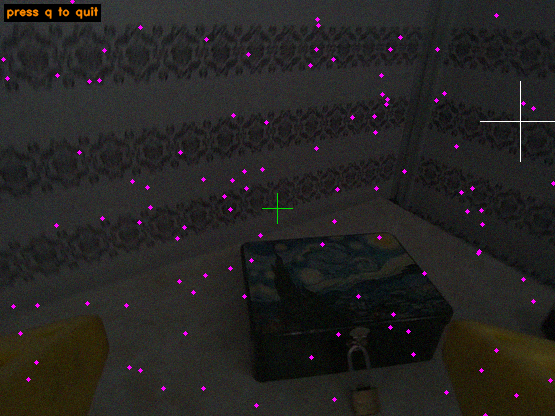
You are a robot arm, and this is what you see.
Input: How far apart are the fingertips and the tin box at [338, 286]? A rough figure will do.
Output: 359 mm.
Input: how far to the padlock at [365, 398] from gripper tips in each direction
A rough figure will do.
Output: Right 102 mm / down 279 mm / forward 177 mm.
